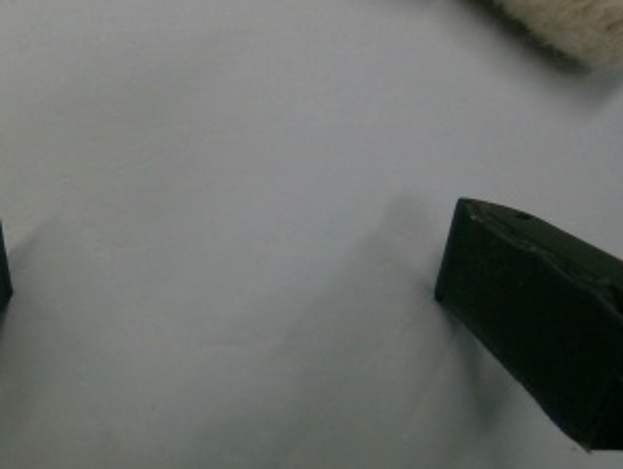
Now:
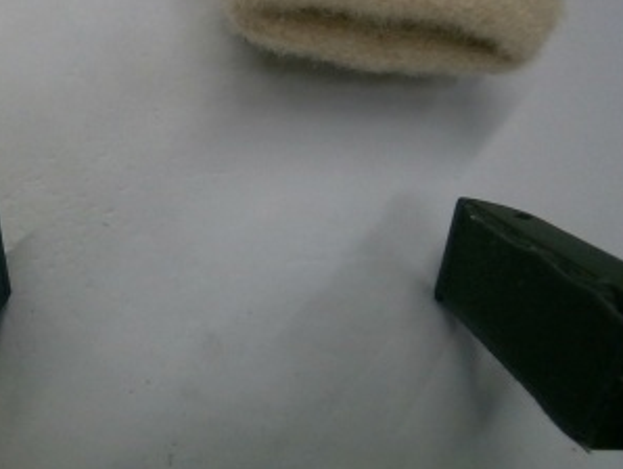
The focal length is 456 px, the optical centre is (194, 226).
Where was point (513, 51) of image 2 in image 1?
moved
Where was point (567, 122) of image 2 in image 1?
[505, 179]
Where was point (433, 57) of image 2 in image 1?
moved
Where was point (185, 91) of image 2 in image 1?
[100, 153]
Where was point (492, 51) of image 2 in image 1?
moved
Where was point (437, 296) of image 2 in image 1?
on the gripper
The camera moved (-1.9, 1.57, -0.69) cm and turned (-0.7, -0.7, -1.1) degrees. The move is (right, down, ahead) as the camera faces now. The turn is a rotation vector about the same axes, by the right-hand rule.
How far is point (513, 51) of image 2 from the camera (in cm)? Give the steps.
Match in image 1: it moved, so can't triangulate
Estimated depth ≈ 9.8 cm
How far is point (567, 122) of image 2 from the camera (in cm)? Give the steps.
Match in image 1: (505, 179)
Lens distortion: small
Corrected for the turn = (505, 179) rotated by (0.7, 0.7, 1.1) degrees = (515, 179)
Shift in y = 179 - 122 = 57 px
Pixels from centre = 179 - 226 = -47 px
Depth = (focal length × move down - pixels from centre × move ahead) / shift = (456 × 1.57 - (-47) × (-0.69)) / 57 = (715.92 - 32.43) / 57 = 683.49 / 57 = 12.0 cm
